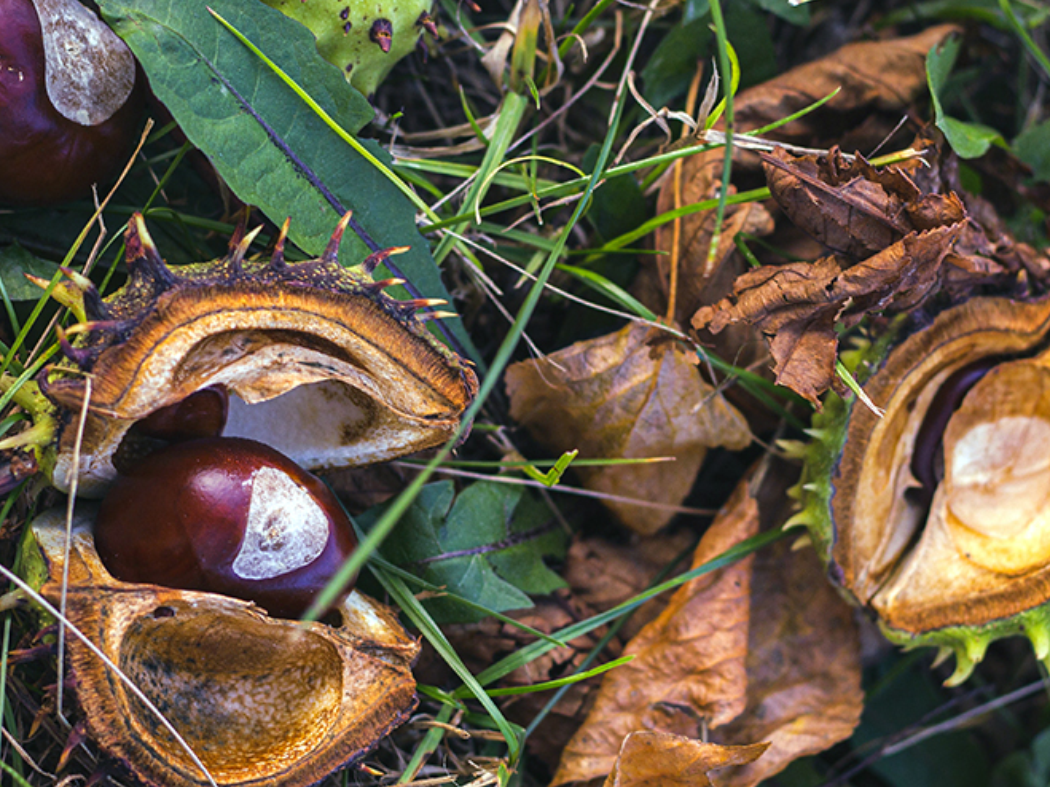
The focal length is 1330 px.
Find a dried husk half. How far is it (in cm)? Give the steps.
Pixel: (262, 354)
Endpoints: (50, 373), (470, 368)
Size in the image = √((470 − 50)² + (373 − 368)²) = 420 px
Real size ≈ 4.8 cm
Distance from the camera = focal length × real size / size in the image = 1330 × 4.8 / 420 = 15.2 cm
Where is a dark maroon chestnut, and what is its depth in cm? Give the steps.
Pixel: (225, 524)
Endpoints: (101, 507), (352, 544)
Size in the image = √((352 − 101)² + (544 − 507)²) = 254 px
Real size ≈ 2.9 cm
Distance from the camera = focal length × real size / size in the image = 1330 × 2.9 / 254 = 15.2 cm
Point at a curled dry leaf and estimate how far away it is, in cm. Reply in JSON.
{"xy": [897, 258], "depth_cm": 15.9}
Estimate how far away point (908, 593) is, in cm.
18.1
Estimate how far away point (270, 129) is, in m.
0.164
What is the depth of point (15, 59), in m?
0.155
